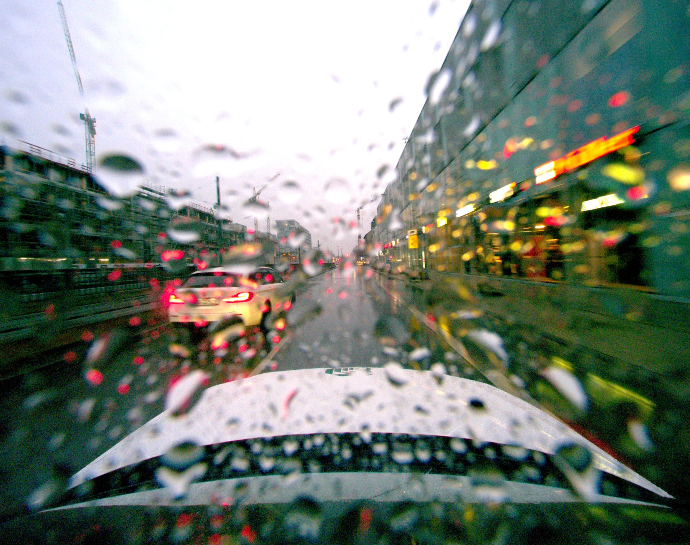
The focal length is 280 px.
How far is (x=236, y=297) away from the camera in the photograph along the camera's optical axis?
5.10 m

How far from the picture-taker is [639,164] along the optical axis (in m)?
8.01

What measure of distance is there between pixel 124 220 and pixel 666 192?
7536 cm

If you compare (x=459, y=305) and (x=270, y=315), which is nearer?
(x=270, y=315)

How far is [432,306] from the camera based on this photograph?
757 inches

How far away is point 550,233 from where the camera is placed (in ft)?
62.2

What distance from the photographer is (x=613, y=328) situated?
18.5 ft

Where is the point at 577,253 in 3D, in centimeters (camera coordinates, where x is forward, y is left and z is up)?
(617, -505, 41)

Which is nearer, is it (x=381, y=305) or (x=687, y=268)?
(x=687, y=268)

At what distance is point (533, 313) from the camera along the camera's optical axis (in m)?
7.26

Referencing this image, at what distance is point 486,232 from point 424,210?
4.12 metres

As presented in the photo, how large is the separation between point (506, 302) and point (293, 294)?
6802 millimetres

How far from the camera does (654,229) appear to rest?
7764 mm

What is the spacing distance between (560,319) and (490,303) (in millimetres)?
2612

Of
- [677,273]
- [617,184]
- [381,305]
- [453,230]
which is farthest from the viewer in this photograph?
[381,305]

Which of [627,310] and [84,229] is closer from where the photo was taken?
[627,310]

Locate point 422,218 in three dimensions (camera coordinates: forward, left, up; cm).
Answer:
(1919, -522, 366)

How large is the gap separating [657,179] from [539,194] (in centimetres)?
1251

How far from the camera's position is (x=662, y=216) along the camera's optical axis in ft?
24.9

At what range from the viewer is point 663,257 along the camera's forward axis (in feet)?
25.1

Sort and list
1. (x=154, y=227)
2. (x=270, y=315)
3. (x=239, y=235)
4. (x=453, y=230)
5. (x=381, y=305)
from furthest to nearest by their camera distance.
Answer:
(x=154, y=227), (x=239, y=235), (x=381, y=305), (x=453, y=230), (x=270, y=315)

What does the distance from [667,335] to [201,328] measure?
25.8 ft

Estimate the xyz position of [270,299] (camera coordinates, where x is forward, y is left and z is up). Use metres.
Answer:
(6.74, 1.78, -0.61)
